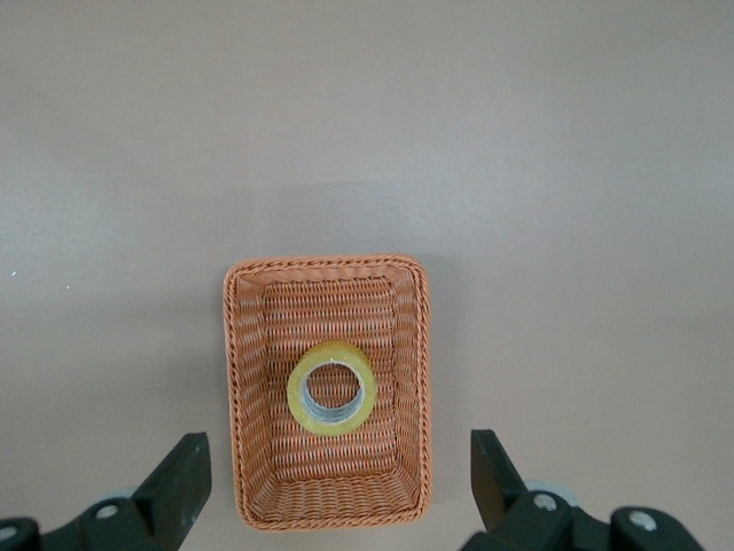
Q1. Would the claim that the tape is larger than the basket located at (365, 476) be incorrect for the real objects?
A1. yes

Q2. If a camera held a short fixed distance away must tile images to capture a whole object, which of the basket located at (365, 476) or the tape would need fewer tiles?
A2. the tape

